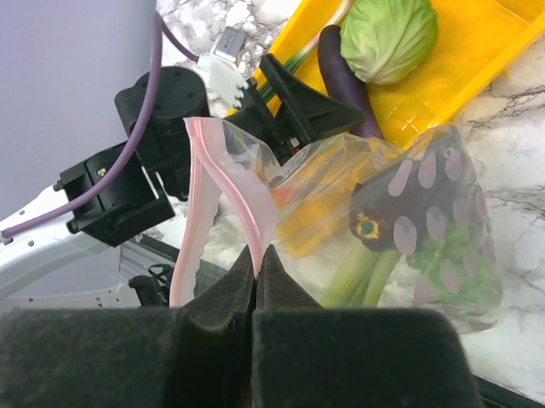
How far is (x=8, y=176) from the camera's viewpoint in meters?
0.630

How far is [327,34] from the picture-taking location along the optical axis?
426 millimetres

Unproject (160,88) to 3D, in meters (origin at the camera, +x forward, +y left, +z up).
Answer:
(0.263, 0.090, 0.093)

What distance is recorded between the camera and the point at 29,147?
2.123 feet

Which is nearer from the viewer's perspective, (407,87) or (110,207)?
(110,207)

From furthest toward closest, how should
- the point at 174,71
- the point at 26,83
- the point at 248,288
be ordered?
the point at 26,83
the point at 174,71
the point at 248,288

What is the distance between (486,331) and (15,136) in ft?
2.678

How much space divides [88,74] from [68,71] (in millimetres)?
40

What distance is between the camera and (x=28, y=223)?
28.7 centimetres

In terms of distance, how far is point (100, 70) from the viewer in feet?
2.383

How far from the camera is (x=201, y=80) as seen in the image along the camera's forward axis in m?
0.270

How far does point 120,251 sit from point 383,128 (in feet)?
2.336

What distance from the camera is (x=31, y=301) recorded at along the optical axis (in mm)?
424

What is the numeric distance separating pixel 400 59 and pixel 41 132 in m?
0.674

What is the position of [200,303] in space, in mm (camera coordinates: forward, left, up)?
(82, 18, -24)

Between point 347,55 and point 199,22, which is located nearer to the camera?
point 347,55

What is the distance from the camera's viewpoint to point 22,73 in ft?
2.032
